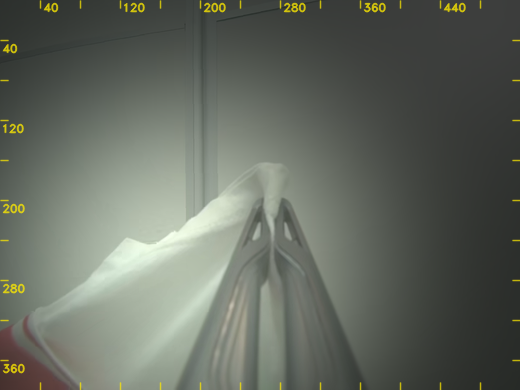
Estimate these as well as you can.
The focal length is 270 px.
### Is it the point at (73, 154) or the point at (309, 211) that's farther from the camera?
The point at (73, 154)

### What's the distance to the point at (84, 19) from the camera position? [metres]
0.649 m

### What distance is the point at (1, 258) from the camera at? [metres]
0.648 m

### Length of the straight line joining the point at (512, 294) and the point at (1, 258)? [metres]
1.086 m

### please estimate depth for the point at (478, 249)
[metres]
0.445 m

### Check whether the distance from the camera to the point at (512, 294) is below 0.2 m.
No

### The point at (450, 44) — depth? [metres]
0.479 m

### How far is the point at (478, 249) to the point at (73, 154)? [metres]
0.863 m

